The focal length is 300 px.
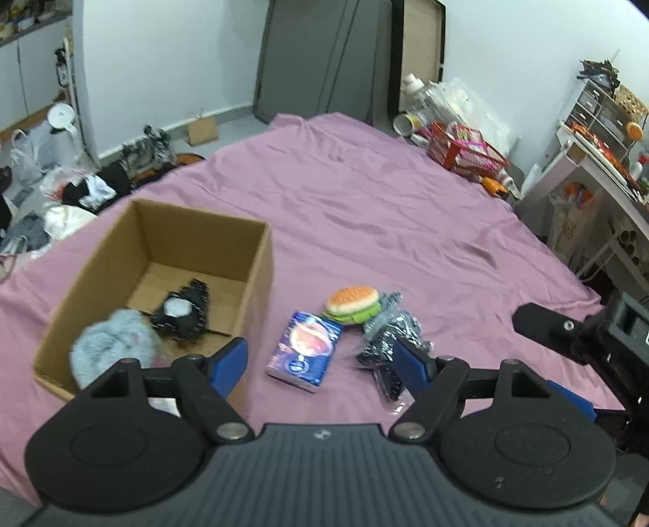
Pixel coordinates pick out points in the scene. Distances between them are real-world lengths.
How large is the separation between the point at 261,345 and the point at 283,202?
0.205 meters

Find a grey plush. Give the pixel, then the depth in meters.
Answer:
[111, 345], 0.182 meters

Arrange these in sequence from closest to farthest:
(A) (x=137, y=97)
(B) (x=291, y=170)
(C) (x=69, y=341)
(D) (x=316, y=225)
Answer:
(C) (x=69, y=341) < (D) (x=316, y=225) < (B) (x=291, y=170) < (A) (x=137, y=97)

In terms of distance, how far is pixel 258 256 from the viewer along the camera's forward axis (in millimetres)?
228

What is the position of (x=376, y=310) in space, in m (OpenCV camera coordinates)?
(0.055, 0.039, 0.294)

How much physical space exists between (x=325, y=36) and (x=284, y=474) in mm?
1375

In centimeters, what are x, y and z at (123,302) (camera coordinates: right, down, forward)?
(-19.9, 3.2, 25.8)

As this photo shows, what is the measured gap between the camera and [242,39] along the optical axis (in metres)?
1.068

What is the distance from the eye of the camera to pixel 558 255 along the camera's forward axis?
2.309ft

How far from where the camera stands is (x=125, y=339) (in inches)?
7.44

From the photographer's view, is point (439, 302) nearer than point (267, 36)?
Yes

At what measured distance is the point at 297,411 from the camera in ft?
0.784

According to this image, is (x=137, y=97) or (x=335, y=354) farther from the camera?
(x=137, y=97)

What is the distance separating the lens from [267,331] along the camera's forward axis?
28.6 centimetres

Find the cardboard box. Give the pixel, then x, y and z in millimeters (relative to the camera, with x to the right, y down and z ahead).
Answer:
(162, 259), at (-175, -12, 300)

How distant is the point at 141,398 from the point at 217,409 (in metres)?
0.022

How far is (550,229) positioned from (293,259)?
89.9 cm

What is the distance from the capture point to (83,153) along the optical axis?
86.7 cm

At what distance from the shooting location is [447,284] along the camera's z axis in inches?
14.26
